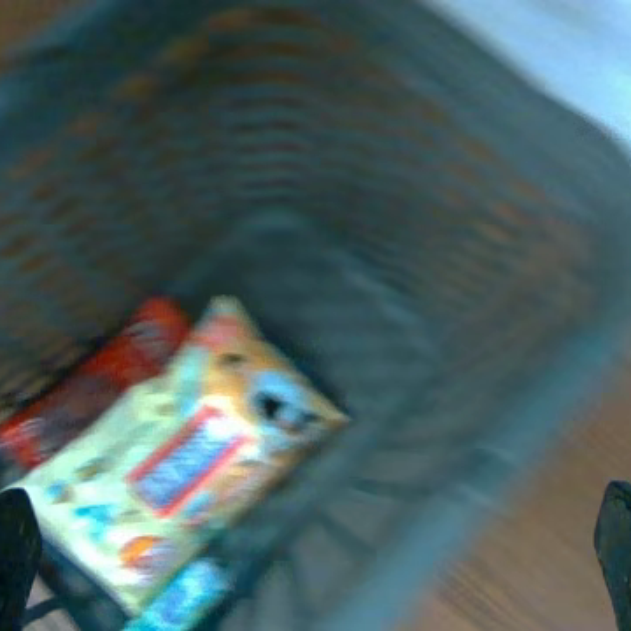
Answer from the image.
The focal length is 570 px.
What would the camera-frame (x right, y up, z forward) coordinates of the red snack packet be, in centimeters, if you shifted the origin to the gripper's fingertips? (-21.3, -5.1, 34.3)
